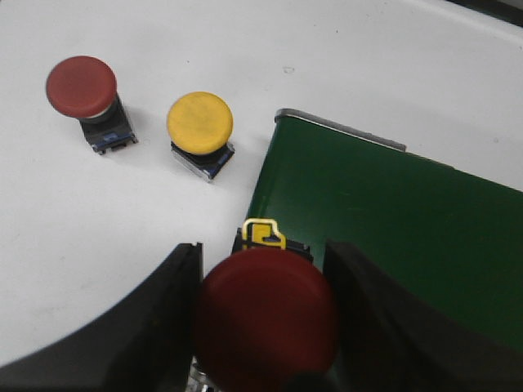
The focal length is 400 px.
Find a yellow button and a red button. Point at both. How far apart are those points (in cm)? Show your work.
Yellow button: at (198, 118), depth ≈ 23.2 cm
Red button: at (80, 87), depth ≈ 22.9 cm
Gap across the image ≈ 6.9 cm
Depth gap = 23.2 − 22.9 = 0.3 cm
Distance = √(gap across the image² + depth gap²) = √(6.9² + 0.3²) = 6.9 cm
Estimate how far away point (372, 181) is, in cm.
23.9
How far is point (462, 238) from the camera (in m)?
0.24
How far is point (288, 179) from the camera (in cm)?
23.5
